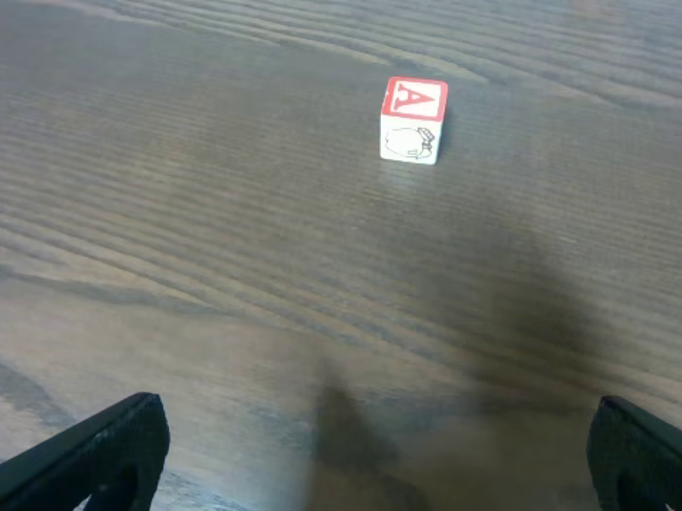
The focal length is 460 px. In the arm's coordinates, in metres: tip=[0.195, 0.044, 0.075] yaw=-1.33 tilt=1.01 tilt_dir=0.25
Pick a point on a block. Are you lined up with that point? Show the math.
Block: at (414, 111)
Where the gripper would land if it went straight down: (372, 472)
Gap right in the picture ≈ 0.020 m
Gap up in the picture ≈ 0.157 m
Picture right, in the arm's axes = (cos(yaw), sin(yaw)) = (cos(-1.33), sin(-1.33)) = (0.238, -0.971)
Picture up, in the arm's axes = (-sin(yaw), cos(yaw)) = (0.971, 0.238)
Move = gap right * picture right + gap up * picture up = 0.020 * (0.238, -0.971) + 0.157 * (0.971, 0.238) = (0.157, 0.018) m
Goal = tip + move = (0.195, 0.044) + (0.157, 0.018) = (0.352, 0.062) m
Length of the move = sqrt(0.157^2 + 0.018^2) = 0.158 m
Lined up (within 0.02 m)? 0.158 >= 0.02, so no
